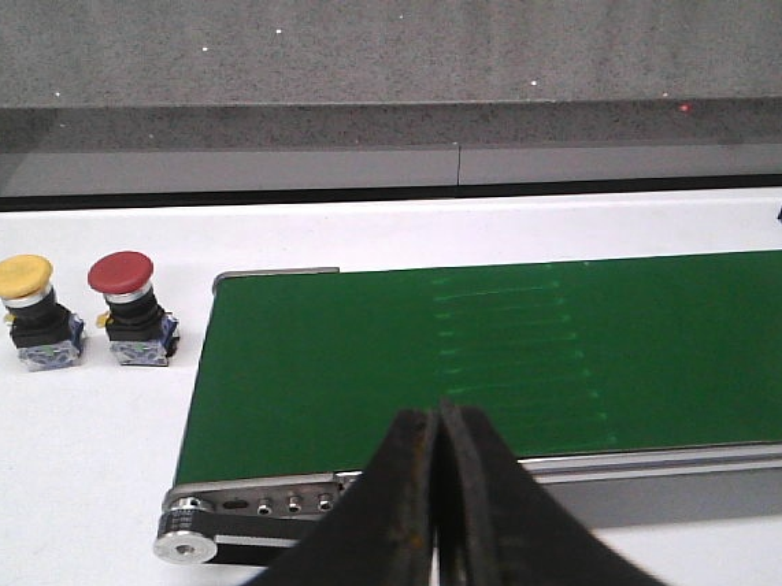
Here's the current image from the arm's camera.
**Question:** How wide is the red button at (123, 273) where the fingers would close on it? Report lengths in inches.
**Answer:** 1.5 inches or so.

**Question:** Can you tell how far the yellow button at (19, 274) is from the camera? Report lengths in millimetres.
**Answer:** Maybe 418 millimetres.

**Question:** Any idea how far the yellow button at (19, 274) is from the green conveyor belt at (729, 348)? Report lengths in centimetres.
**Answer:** It comes to 42.8 centimetres.

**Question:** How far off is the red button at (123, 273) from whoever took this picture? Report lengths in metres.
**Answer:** That's 0.422 metres.

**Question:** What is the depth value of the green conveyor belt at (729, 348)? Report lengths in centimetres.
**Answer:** It's roughly 38.7 centimetres from the lens.

